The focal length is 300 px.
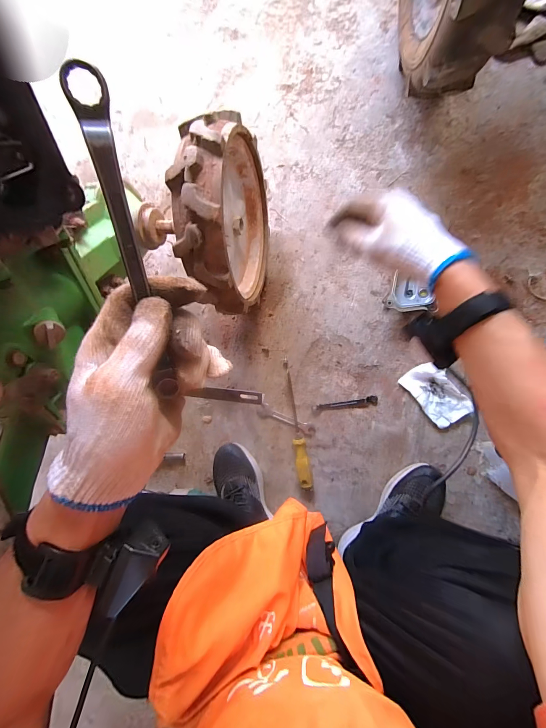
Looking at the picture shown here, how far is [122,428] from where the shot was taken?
193mm

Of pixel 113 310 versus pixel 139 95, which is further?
pixel 139 95

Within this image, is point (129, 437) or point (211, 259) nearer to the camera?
point (129, 437)

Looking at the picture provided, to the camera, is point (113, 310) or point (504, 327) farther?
point (504, 327)

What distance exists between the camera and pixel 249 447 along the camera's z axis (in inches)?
28.65

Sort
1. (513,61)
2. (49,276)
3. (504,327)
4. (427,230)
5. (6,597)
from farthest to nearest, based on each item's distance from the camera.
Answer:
(513,61)
(49,276)
(427,230)
(504,327)
(6,597)

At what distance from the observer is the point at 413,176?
26.82 inches

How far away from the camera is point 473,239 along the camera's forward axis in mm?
673

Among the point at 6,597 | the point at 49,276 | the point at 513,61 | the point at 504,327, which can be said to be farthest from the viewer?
the point at 513,61

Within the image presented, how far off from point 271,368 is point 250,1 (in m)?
0.906

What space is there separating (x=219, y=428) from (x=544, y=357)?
0.623 metres

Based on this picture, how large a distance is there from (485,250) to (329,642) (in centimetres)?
79.0

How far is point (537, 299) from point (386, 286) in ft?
1.110

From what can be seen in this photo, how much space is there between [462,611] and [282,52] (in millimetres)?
1088

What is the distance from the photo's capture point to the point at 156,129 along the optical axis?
0.759 m

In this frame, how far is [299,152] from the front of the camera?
712 mm

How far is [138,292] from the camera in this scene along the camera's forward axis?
0.703ft

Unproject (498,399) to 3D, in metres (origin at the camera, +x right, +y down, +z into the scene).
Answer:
(0.225, 0.036, 0.298)

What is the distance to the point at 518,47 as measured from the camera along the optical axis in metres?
0.650

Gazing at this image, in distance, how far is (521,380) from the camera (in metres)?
0.282

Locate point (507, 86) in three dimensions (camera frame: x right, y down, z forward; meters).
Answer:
(0.521, -0.615, 0.660)

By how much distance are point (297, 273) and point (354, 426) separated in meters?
0.387

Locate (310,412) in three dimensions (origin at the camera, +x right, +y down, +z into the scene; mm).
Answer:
(87, 115, 697)
